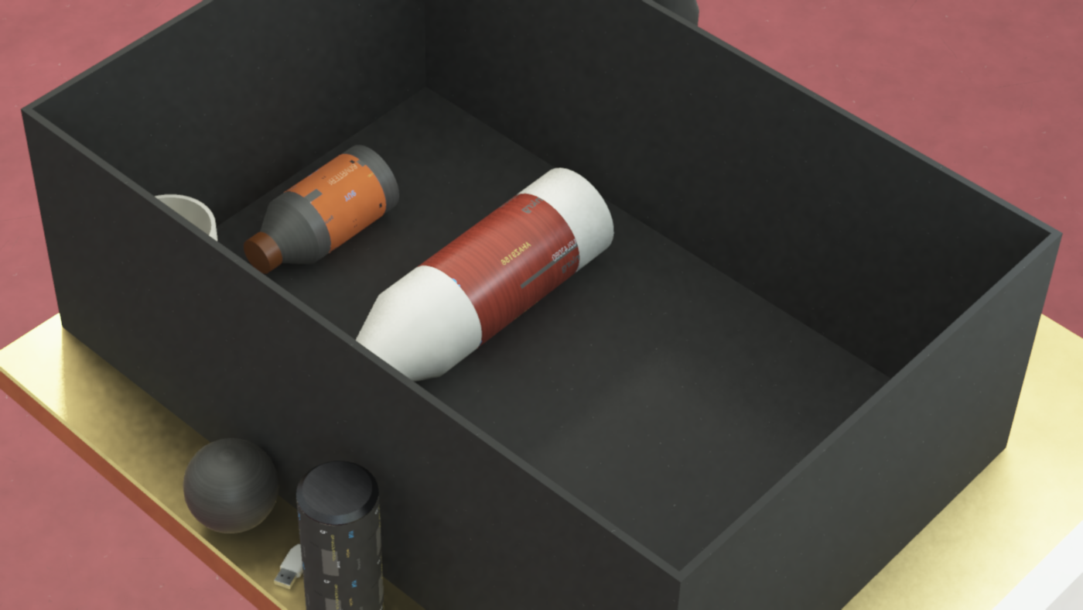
So is the can at column 340, row 537 further from the camera than 3 metres, would you say?
1) Yes
2) No
Answer: 2) No
What depth would a depth sensor at the camera report for the ball at column 230, row 485?
1) 2.68 metres
2) 4.67 metres
3) 1.54 metres
Answer: 3) 1.54 metres
Let me check the distance from the can at column 340, row 537 to the surface at column 750, row 192.
1) 0.66 metres
2) 0.45 metres
Answer: 2) 0.45 metres
Please give distance of the surface at column 931, row 403 from the bottle at column 488, row 275.
1) 0.14 metres
2) 0.36 metres
3) 0.23 metres
Answer: 2) 0.36 metres
What is the depth value of the bottle at column 488, row 275?
1) 1.67 metres
2) 3.44 metres
3) 7.11 metres
Answer: 1) 1.67 metres
Measure how far the surface at column 946, row 574 and the ball at column 230, row 485 are from each other.
1) 1.09 metres
2) 0.50 metres
Answer: 2) 0.50 metres
